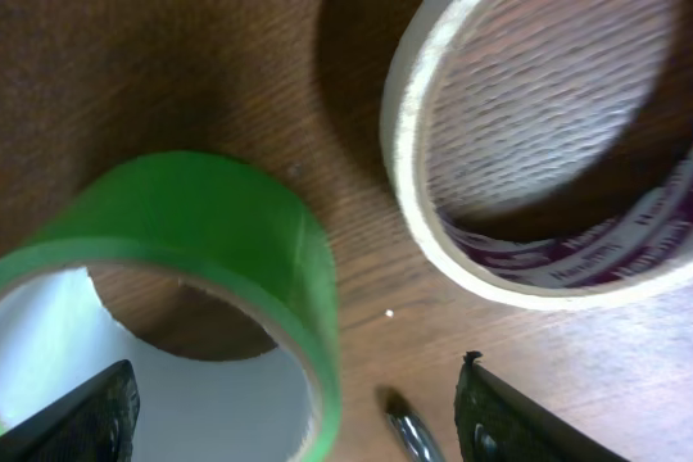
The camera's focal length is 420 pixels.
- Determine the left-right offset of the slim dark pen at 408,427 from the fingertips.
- 4.4 centimetres to the right
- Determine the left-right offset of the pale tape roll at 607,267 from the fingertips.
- 8.2 centimetres to the right
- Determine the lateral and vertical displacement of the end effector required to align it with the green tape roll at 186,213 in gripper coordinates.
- 2.3 centimetres to the left, 3.8 centimetres up
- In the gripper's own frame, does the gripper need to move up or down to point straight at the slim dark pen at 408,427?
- down
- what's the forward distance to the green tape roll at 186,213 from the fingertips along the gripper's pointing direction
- approximately 0.9 centimetres
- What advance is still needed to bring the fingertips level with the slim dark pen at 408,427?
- approximately 4.7 centimetres
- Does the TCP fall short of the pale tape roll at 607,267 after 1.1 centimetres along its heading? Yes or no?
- yes
